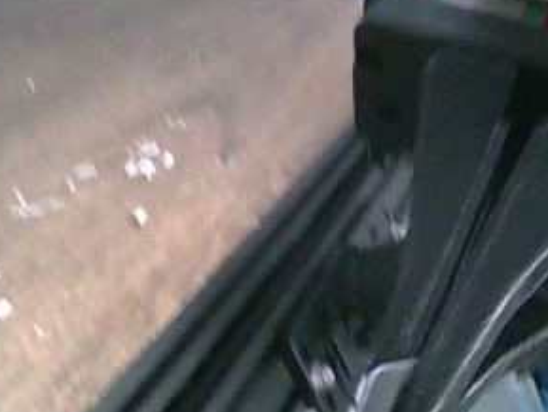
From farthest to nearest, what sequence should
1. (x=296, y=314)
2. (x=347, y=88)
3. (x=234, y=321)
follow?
(x=347, y=88) > (x=296, y=314) > (x=234, y=321)

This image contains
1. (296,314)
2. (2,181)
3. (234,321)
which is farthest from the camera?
(296,314)

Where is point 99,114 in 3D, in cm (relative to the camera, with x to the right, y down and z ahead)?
(-8.0, -4.2, 34.3)

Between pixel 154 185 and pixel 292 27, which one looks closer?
pixel 154 185

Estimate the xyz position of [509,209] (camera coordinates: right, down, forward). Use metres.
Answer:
(0.044, 0.001, 0.139)

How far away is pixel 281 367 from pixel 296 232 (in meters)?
0.095

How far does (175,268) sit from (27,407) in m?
0.108

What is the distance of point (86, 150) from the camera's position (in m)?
0.330

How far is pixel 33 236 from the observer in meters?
0.293

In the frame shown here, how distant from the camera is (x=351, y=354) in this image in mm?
452

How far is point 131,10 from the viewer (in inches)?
15.17

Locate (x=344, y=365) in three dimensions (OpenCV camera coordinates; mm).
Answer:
(42, 94, 439)

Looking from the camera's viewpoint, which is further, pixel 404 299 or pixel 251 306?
pixel 251 306

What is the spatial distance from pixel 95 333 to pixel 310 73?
0.300m

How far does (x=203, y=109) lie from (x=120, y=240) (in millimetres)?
112

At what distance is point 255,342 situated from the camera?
0.394 m

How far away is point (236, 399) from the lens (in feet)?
1.215

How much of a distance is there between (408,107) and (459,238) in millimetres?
53

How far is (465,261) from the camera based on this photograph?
5.52 inches

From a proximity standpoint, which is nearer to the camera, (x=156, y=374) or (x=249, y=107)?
(x=156, y=374)

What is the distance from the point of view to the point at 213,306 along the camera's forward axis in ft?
1.239

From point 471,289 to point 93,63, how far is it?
258 millimetres

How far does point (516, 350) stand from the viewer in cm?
15.6
